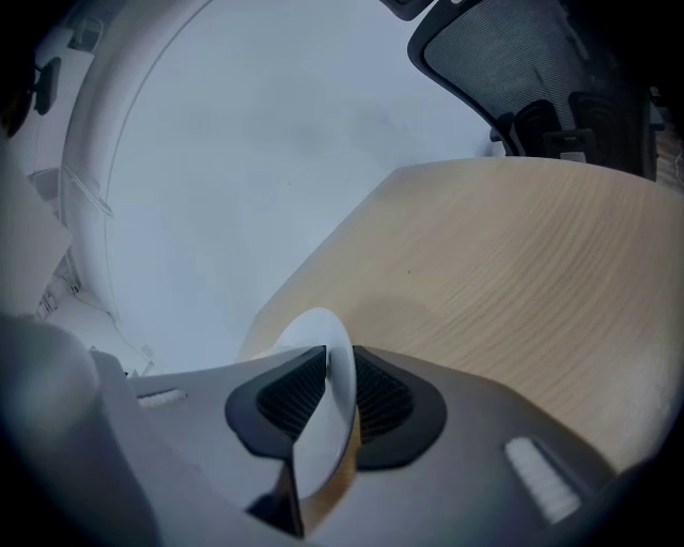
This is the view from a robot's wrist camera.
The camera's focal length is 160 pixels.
measured depth of the point at 409,282	182 millimeters
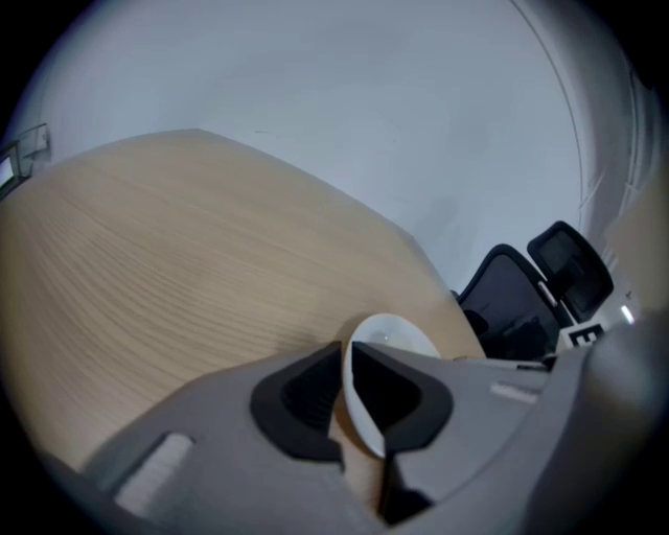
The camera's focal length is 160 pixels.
measured depth of the point at 466,195	550 millimeters
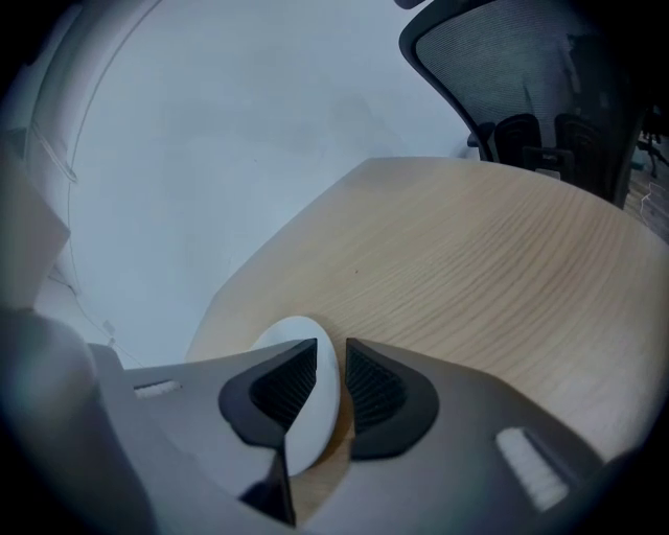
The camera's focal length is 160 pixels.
measured depth of the point at 400,133	462 millimeters
